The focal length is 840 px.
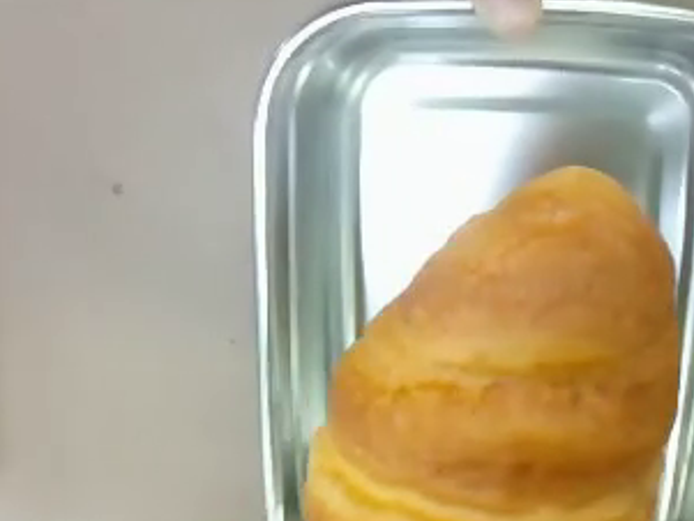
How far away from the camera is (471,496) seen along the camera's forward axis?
93mm

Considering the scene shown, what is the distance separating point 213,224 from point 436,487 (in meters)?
0.18

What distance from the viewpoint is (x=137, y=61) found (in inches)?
9.90

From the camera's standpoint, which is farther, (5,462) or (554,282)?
(5,462)

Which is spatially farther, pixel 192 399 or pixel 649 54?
pixel 192 399

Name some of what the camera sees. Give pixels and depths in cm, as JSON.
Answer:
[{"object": "bread", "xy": [494, 482], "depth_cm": 9.2}]

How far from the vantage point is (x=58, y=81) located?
25.8 cm

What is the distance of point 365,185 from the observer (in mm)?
244

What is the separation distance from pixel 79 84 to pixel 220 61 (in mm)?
49

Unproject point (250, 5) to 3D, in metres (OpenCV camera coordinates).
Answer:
(-0.030, -0.076, 0.241)

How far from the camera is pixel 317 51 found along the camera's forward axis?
0.19m

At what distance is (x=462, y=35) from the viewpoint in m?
0.21

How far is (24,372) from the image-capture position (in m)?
0.29

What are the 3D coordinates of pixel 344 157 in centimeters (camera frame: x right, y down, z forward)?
(-0.1, -3.0, 23.8)

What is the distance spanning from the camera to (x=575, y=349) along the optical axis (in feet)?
0.31

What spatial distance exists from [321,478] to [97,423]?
202 mm

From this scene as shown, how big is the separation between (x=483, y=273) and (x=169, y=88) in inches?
7.05

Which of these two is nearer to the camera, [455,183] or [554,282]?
[554,282]
